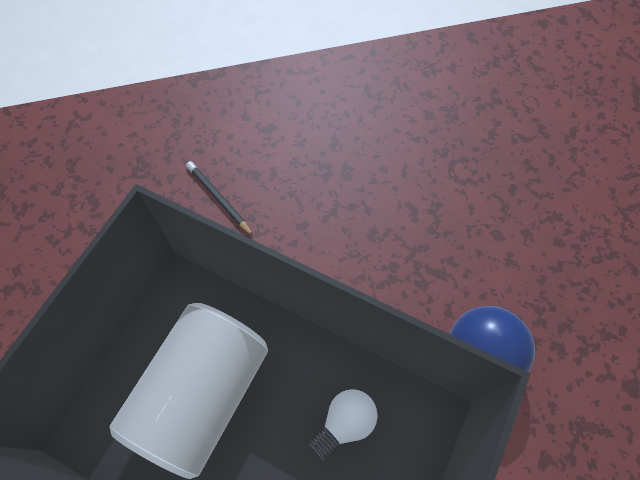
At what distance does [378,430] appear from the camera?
42.3 centimetres

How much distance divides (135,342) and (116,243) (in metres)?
0.109

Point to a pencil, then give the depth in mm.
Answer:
[218, 196], 508 mm

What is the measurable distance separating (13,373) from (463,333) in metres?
0.318

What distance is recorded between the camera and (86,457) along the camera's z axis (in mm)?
413

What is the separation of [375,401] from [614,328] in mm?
224

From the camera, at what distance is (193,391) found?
0.365 m

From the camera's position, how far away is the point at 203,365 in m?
0.371

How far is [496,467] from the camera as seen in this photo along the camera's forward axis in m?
0.304

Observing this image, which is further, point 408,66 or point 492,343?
point 408,66

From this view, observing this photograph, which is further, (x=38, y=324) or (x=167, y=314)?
(x=167, y=314)

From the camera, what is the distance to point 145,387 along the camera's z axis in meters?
0.370

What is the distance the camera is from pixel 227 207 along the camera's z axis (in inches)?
19.81

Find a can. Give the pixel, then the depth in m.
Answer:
(190,390), 0.364 m

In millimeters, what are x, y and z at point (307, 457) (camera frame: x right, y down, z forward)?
(-10, 172, 414)

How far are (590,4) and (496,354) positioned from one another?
48.3cm

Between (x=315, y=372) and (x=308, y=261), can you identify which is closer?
(x=315, y=372)

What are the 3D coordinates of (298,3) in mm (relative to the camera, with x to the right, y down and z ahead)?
(-77, -843, 1862)

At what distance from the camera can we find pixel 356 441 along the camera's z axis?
1.375 ft
